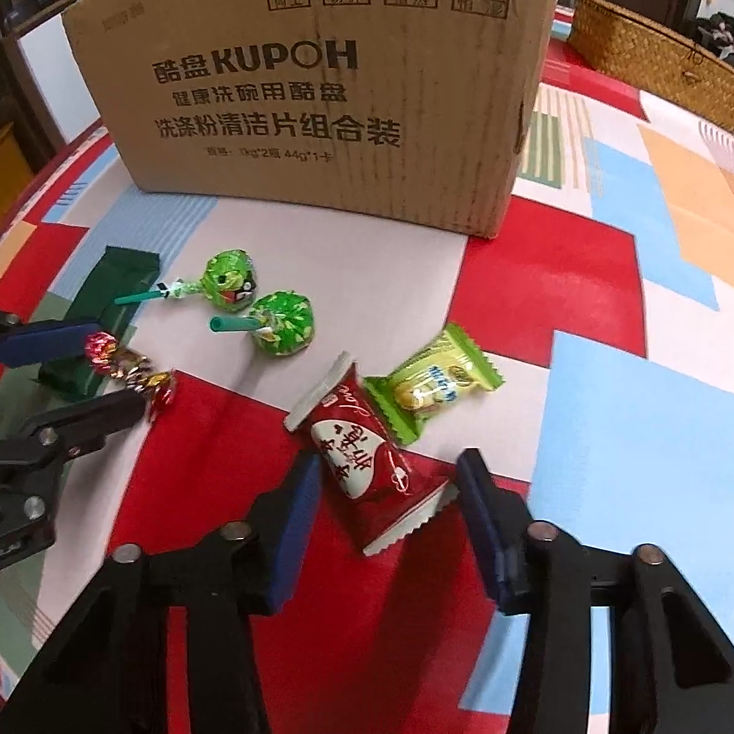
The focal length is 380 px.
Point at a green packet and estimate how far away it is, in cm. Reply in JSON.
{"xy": [449, 366], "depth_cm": 13.6}
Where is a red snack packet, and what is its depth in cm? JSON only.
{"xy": [394, 495], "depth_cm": 11.0}
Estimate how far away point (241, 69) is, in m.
0.114
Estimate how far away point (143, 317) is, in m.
0.162
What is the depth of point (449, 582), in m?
0.112
